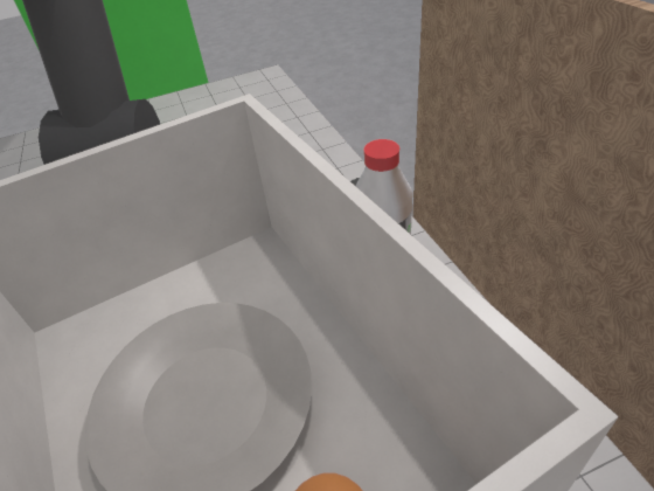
Could you work out the distance between the spot at x=541, y=287 and the spot at x=278, y=184 (millimetres)?
Answer: 669
At what distance from the camera does the plate at x=199, y=409 appear (millimetres)?
Answer: 409
Guess how far the spot at x=278, y=184 is from the lens. I need it in millimetres.
Answer: 477
Depth reading at the spot at x=69, y=331 (millimetres)?
Answer: 487
Compute the depth of the spot at x=79, y=438 in camera coordinates. I need it in millimetres.
Answer: 402
Work out how far the spot at x=35, y=267 is from the camera's viewpoint. I need it in millimetres.
Answer: 448
